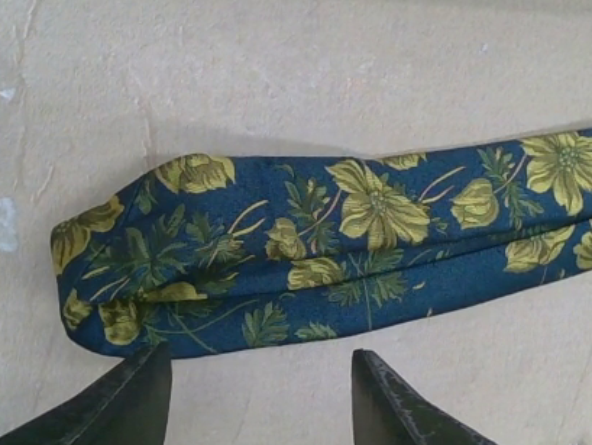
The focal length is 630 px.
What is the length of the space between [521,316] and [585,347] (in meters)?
0.04

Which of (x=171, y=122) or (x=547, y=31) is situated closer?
(x=171, y=122)

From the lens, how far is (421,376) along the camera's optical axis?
0.874ft

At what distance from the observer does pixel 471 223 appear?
0.24 metres

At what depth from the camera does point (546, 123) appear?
264 mm

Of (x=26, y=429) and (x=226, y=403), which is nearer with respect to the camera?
(x=26, y=429)

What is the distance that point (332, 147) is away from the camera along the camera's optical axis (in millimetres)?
235

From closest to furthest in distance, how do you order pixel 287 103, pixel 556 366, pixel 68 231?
pixel 68 231
pixel 287 103
pixel 556 366

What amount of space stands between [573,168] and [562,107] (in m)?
0.03

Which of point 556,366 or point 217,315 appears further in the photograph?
point 556,366

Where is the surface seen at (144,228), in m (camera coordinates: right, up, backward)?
(-0.047, -0.002, -0.194)

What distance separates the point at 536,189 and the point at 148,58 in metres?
0.16

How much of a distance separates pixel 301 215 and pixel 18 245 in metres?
0.10

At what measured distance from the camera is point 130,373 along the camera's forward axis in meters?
0.12

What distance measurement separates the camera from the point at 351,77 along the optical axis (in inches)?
9.16

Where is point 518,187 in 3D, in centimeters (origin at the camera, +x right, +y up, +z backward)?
(8.9, 1.4, -25.1)

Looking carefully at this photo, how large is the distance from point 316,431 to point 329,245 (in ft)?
0.28

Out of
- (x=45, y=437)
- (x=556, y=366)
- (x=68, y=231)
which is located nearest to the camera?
(x=45, y=437)

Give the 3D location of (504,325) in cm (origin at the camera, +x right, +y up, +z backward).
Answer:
(9.2, -4.6, -27.6)

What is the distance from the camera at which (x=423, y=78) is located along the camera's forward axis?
24.2cm

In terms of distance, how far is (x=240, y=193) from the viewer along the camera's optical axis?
0.20 metres

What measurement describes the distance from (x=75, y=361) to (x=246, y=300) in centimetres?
6.4

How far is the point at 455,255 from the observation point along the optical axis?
0.813 ft
